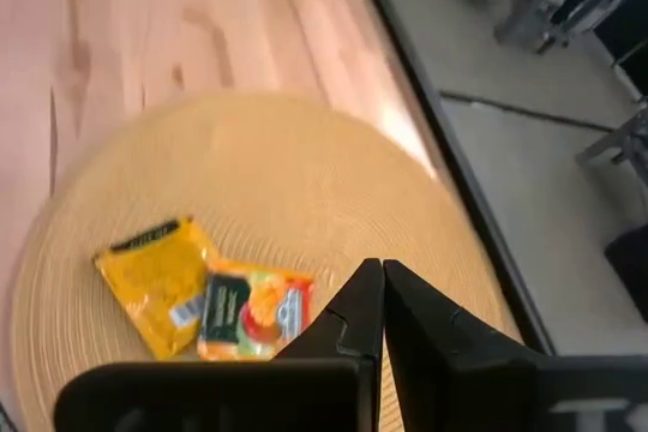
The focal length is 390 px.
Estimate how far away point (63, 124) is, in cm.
25.7
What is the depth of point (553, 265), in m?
2.034
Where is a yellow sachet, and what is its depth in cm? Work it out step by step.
Pixel: (153, 269)
Opposite edges: (126, 310), (215, 251)
Apparent span = sqrt((215 - 126)^2 + (310 - 251)^2) = 107 px
Actual span: about 6.1 cm
Depth = focal length * actual span / apparent span = 390 * 6.1 / 107 = 22.2 cm
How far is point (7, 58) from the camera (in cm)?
25.9
